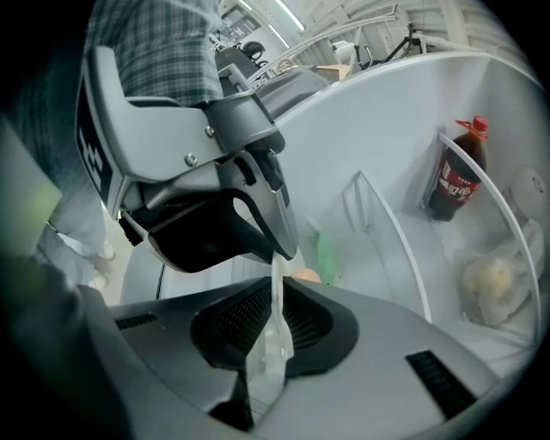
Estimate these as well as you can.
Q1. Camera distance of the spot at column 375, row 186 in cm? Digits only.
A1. 17.9

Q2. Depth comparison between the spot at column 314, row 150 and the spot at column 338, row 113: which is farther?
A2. spot at column 314, row 150

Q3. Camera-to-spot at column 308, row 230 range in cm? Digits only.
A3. 37.1

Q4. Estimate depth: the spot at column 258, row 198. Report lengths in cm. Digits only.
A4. 10.6

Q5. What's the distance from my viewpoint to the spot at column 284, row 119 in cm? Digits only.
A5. 15.0

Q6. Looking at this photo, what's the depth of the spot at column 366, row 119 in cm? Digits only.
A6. 13.7

